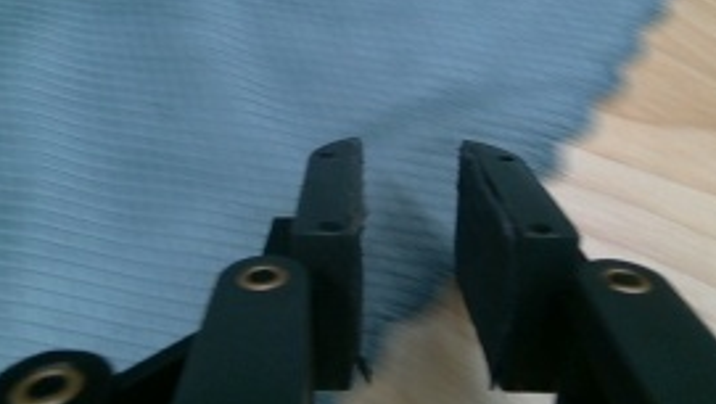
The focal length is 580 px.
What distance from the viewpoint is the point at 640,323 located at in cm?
6.2

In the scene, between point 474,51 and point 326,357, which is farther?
point 474,51

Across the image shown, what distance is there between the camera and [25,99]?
0.416ft

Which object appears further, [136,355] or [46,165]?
[46,165]

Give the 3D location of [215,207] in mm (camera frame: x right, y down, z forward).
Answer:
(-29, 1, 116)

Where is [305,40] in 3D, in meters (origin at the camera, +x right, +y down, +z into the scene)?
(-0.012, -0.038, 0.134)

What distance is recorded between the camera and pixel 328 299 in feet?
0.24

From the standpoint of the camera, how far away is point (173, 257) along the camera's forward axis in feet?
0.37

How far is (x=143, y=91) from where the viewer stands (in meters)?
0.13

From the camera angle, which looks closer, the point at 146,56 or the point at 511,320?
the point at 511,320

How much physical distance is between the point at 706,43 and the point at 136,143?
0.448ft

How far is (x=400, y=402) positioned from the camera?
0.339 ft

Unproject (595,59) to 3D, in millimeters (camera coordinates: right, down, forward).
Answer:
(57, -34, 135)

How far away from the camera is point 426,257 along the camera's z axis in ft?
0.35

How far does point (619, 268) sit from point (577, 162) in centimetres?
5.7

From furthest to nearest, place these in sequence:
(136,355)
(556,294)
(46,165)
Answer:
(46,165)
(136,355)
(556,294)

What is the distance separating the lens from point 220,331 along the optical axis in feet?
0.20

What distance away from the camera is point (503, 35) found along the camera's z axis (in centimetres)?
13.8

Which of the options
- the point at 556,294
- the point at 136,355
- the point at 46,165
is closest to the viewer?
the point at 556,294

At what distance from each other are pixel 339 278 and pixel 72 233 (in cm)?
6.9

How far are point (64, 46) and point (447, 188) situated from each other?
94mm

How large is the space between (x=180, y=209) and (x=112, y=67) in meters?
0.04

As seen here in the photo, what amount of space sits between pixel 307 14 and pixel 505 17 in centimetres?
4.9
